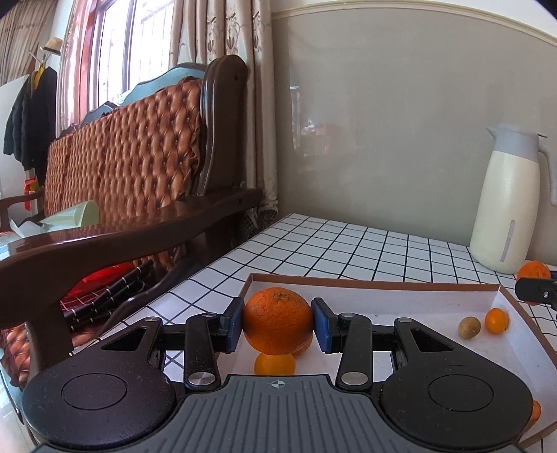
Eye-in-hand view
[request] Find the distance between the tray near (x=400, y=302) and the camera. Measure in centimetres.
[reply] 27.4 centimetres.
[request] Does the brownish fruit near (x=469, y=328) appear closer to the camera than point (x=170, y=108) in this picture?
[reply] Yes.
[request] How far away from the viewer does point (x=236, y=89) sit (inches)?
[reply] 21.0 inches.
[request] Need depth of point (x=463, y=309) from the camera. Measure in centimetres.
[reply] 26.2 centimetres.
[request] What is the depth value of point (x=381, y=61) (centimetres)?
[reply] 45.0 centimetres.
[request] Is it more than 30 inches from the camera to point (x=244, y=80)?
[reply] No.
